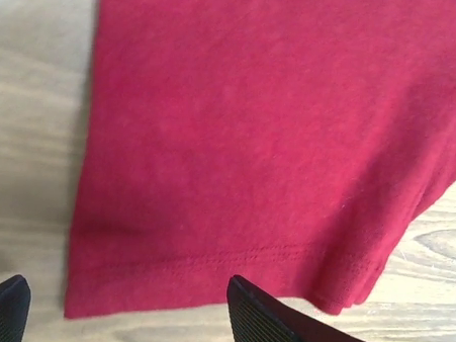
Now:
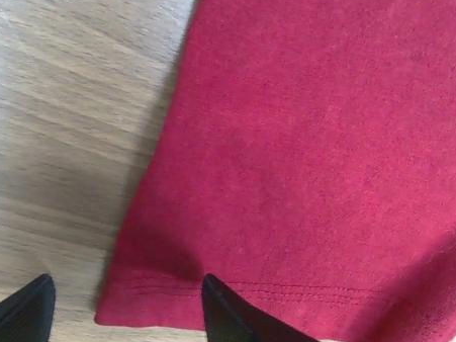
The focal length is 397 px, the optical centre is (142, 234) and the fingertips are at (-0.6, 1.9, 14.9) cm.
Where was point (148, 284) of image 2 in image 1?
[106, 272]
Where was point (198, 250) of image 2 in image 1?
[145, 233]
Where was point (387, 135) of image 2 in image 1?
[279, 105]
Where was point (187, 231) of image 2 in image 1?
[130, 216]
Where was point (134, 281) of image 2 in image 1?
[94, 272]
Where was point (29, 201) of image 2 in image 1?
out of view
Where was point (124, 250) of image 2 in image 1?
[79, 244]
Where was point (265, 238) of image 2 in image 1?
[200, 211]
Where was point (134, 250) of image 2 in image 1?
[88, 242]
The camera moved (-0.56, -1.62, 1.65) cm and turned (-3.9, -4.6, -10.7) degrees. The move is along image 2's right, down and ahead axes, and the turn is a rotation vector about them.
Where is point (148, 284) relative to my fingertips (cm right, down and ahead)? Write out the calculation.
Same point in image 1: (106, 272)
Lens distortion: small
Corrected for the turn = (106, 272) rotated by (3.9, 4.6, 10.7) degrees = (134, 241)
Parallax in y = 241 − 284 = -43 px
Pixels from centre = 241 − 234 = 7 px
Depth = (focal length × move down − pixels from centre × move ahead) ÷ parallax = (397 × (-1.62) − 7 × 1.65) ÷ (-43) = (-643.14 − 11.55) ÷ (-43) = -654.69 ÷ (-43) = 15.2 cm
Right of the camera = (x − centre x) × depth ÷ focal length = (148 − 142) × 15.2 ÷ 397 = 0.2 cm
Down from the camera = (y − centre y) × depth ÷ focal length = (284 − 234) × 15.2 ÷ 397 = 1.9 cm
From the fingertips = (right, down, depth) − fingertips = (0.2, 1.9, 15.2) − (-0.6, 1.9, 14.9) = (0.8, 0.0, 0.3) cm
Between the fingers? yes
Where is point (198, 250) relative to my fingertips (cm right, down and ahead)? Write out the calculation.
Same point in image 1: (145, 233)
Lens distortion: small
Corrected for the turn = (145, 233) rotated by (3.9, 4.6, 10.7) degrees = (179, 210)
Parallax in y = 210 − 250 = -40 px
Pixels from centre = 210 − 234 = -24 px
Depth = (focal length × move down − pixels from centre × move ahead) ÷ parallax = (397 × (-1.62) − (-24) × 1.65) ÷ (-40) = (-643.14 − (-39.6)) ÷ (-40) = -603.54 ÷ (-40) = 15.1 cm
Right of the camera = (x − centre x) × depth ÷ focal length = (198 − 142) × 15.1 ÷ 397 = 2.1 cm
Down from the camera = (y − centre y) × depth ÷ focal length = (250 − 234) × 15.1 ÷ 397 = 0.6 cm
From the fingertips = (right, down, depth) − fingertips = (2.1, 0.6, 15.1) − (-0.6, 1.9, 14.9) = (2.7, -1.3, 0.2) cm
Between the fingers? maybe
